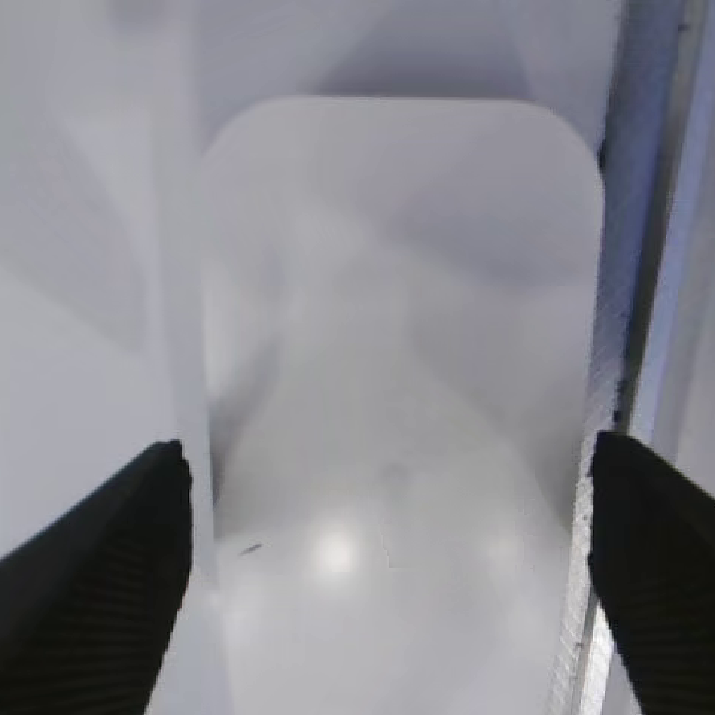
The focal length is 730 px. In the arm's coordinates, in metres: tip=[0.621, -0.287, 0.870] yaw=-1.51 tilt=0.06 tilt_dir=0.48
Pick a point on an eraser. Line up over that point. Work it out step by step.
Eraser: at (395, 373)
Where the gripper would land: (388, 456)
Error right in the picture ≈ 0.001 m
Error up in the picture ≈ 0.015 m
Picture right, in the arm's axes = (cos(yaw), sin(yaw)) = (cos(-1.51), sin(-1.51)) = (0.061, -0.998)
Picture up, in the arm's axes = (-sin(yaw), cos(yaw)) = (0.998, 0.061)
Move = error right × picture right + error up × picture up = 0.001 × (0.061, -0.998) + 0.015 × (0.998, 0.061) = (0.015, 0.000) m
New position = tip + move = (0.621, -0.287) + (0.015, 0.000) = (0.636, -0.287) m
Distance to move = √(0.015² + 0.000²) = 0.015 m
Lined up to begin with (within 0.02 m)? 0.015 < 0.02, so yes
